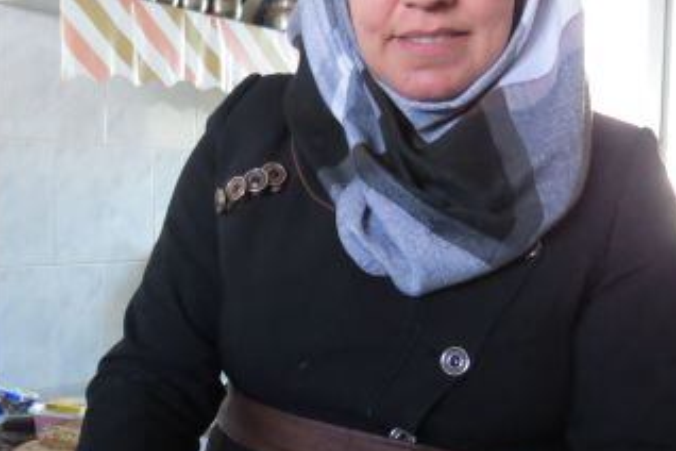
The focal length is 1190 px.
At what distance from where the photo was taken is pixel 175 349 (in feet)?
3.54

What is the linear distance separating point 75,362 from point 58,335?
10cm

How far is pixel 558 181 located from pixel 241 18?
2.51 meters

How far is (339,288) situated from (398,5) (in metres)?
0.24

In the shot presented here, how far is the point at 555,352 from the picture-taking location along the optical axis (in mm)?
986

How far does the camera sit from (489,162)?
1011mm

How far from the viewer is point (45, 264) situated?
287 centimetres

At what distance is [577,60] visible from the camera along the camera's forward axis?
40.6 inches

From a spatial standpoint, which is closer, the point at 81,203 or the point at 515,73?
the point at 515,73

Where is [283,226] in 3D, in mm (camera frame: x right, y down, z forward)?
(-48, 2, 1063)

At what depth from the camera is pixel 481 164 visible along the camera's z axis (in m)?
1.01

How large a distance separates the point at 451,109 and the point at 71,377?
2130 mm

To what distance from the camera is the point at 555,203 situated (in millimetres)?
994

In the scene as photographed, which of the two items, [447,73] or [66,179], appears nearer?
[447,73]

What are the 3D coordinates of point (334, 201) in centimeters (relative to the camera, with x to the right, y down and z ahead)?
(0, -2, 105)

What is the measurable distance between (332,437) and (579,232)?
270 millimetres

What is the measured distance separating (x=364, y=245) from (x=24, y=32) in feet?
6.29

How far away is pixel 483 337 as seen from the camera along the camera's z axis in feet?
3.21

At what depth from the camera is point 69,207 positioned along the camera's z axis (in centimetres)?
293

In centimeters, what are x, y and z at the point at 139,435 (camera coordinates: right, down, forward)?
(-18, 18, 103)

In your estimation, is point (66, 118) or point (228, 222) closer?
point (228, 222)
